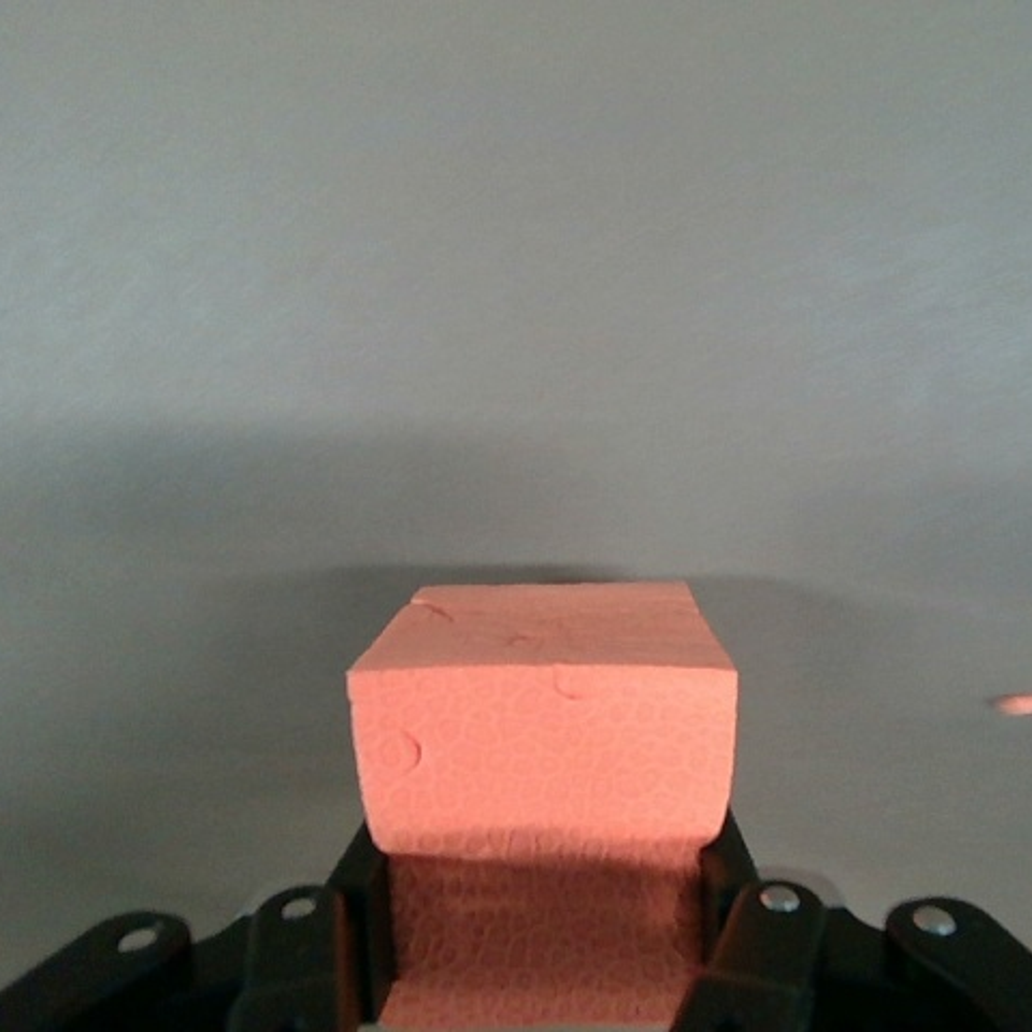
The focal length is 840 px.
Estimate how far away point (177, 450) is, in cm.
22.6
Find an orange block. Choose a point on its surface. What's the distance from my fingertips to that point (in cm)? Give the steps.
Where the fingertips would meet: pixel (554, 822), depth ≈ 16.4 cm
Orange block: pixel (545, 729), depth ≈ 12.8 cm
Forward = object depth - fingertip depth = 12.8 - 16.4 = -3.6 cm
Right of the fingertips ≈ 0.1 cm
Down from the fingertips ≈ -2.7 cm
Distance = sqrt(forward^2 + right^2 + down^2) = sqrt((-3.6)^2 + 0.1^2 + (-2.7)^2) = 4.5 cm
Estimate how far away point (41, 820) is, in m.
0.24
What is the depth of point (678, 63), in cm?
21.1
